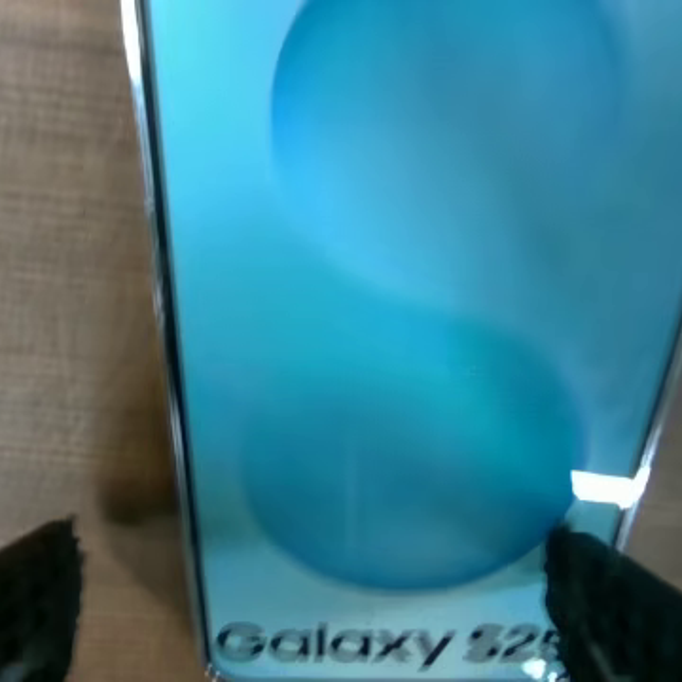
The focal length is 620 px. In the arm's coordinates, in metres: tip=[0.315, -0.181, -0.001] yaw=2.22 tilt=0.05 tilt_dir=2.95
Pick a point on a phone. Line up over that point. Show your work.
Phone: at (446, 169)
Spot straight below the gripper: (320, 551)
Offset right in the picture ~ 0.013 m
Offset up in the picture ~ 0.059 m
Picture right, in the arm's axes = (cos(yaw), sin(yaw)) = (cos(2.22), sin(2.22)) = (-0.605, 0.797)
Picture up, in the arm's axes = (-sin(yaw), cos(yaw)) = (-0.797, -0.605)
Move = offset right * picture right + offset up * picture up = 0.013 * (-0.605, 0.797) + 0.059 * (-0.797, -0.605) = (-0.055, -0.025) m
New position = tip + move = (0.315, -0.181) + (-0.055, -0.025) = (0.260, -0.206) m
Distance to move = sqrt((-0.055)**2 + (-0.025)**2) = 0.060 m
Lined up before moving (within 0.02 m)? 0.060 >= 0.02, so no
